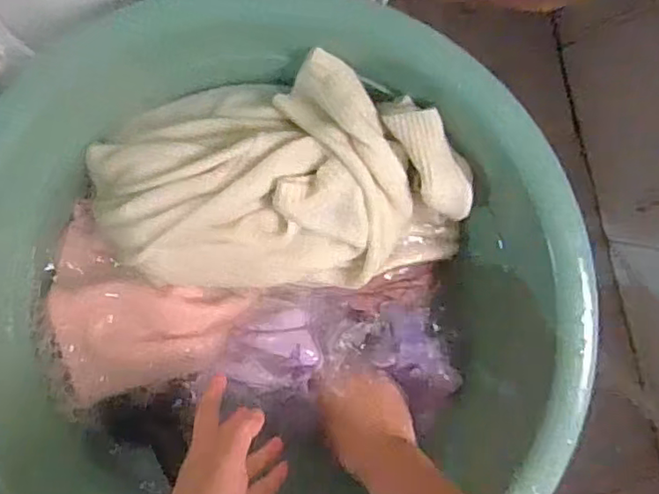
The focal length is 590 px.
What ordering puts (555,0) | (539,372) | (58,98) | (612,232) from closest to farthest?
(58,98) → (539,372) → (555,0) → (612,232)

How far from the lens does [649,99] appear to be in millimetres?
856

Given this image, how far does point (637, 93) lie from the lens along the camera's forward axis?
2.857 ft

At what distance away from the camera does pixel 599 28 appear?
877 mm

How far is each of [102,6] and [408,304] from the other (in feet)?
1.18

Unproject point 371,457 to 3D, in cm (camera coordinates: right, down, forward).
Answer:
(3.2, 16.9, 49.4)

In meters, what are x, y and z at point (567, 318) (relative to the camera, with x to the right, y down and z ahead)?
(0.174, 0.051, 0.460)

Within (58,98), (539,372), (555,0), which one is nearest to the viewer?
(58,98)

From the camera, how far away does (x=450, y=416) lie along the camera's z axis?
0.53 meters

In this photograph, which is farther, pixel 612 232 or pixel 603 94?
pixel 612 232

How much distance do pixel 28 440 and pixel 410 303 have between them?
903 mm

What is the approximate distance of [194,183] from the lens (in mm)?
466

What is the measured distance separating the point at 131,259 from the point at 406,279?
0.24m

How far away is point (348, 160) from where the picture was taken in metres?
0.46

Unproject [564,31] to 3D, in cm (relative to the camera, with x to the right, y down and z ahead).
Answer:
(36.2, -33.7, 93.4)

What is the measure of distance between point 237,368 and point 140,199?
0.587 ft

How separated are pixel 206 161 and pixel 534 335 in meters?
0.30

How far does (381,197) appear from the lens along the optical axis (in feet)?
1.54

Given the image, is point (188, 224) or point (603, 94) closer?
point (188, 224)

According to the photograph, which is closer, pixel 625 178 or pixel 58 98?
pixel 58 98

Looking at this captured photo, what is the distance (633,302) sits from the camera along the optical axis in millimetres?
1040

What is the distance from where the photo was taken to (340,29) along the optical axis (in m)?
0.48

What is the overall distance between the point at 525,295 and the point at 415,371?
0.380 feet
